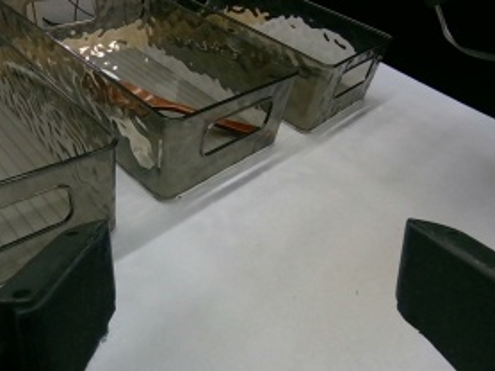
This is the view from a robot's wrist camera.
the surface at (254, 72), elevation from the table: 5.2 centimetres
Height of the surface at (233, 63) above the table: 4.5 centimetres
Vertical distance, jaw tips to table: 13.4 centimetres
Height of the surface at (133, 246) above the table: 0.0 centimetres
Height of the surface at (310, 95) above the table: 4.1 centimetres
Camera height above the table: 21.7 centimetres
